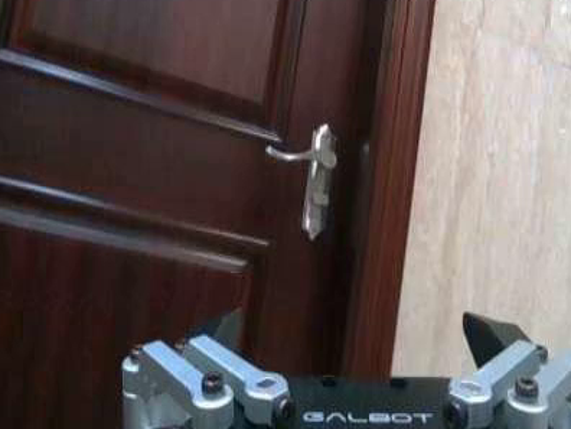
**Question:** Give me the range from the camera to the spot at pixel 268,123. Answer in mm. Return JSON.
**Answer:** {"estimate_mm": 722}

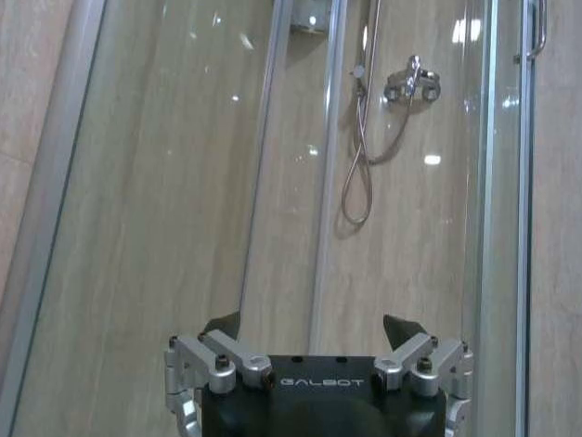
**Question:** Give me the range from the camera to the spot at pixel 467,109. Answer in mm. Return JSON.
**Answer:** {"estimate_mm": 1047}

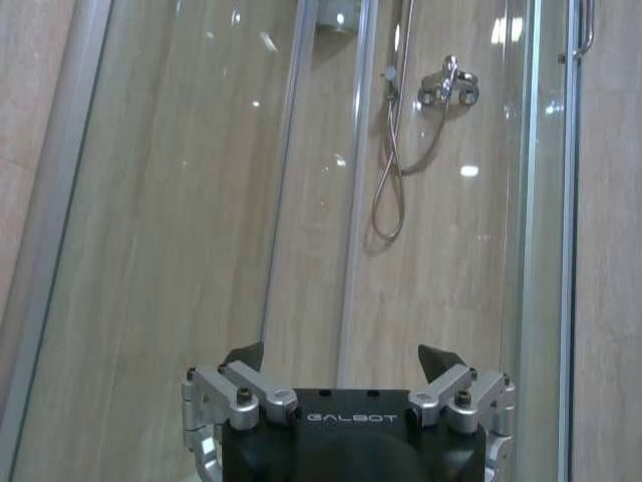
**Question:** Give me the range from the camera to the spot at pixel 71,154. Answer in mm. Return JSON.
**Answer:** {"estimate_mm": 450}

